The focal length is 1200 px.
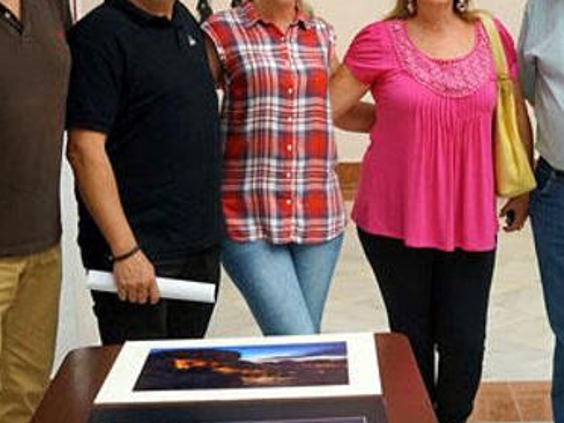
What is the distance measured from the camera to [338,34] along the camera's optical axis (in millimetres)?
9269

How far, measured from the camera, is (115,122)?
290cm

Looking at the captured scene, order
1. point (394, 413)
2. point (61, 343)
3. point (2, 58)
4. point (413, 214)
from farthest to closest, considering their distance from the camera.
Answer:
point (61, 343) > point (413, 214) > point (2, 58) > point (394, 413)

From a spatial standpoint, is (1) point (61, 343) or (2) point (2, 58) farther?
(1) point (61, 343)

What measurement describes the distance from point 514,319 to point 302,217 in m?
3.03

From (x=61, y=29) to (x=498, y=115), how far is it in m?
1.20

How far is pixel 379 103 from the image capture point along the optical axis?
331 cm

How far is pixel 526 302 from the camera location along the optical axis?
626 centimetres

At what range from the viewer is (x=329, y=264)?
3.29m

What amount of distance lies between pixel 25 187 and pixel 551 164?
1.49 m

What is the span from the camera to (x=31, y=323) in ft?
10.1

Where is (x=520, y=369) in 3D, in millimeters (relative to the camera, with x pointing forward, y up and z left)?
(5084, -678, -1026)

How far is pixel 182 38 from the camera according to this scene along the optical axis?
294cm

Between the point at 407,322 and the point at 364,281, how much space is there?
3374mm

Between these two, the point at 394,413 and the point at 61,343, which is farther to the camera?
the point at 61,343

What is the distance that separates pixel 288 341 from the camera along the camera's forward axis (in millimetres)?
2278

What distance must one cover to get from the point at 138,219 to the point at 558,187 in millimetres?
1246

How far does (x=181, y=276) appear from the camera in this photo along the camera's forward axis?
3.01 meters

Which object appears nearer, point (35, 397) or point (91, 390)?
point (91, 390)

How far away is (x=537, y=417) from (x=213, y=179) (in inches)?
77.7

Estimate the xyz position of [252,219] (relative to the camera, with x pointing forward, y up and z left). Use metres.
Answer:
(3.15, -0.02, 0.08)

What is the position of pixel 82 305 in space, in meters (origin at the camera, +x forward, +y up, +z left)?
(4.32, -0.34, 0.71)

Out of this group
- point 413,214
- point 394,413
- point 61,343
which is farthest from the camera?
point 61,343
